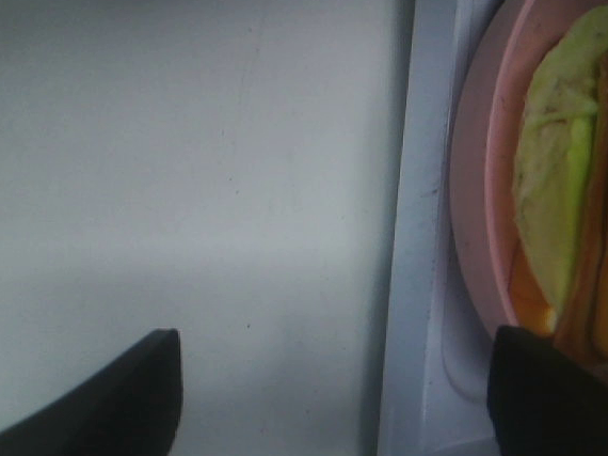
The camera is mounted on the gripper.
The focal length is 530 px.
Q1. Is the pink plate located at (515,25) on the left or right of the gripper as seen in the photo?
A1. Right.

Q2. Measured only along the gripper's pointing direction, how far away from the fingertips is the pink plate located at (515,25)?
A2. Roughly 9.0cm.

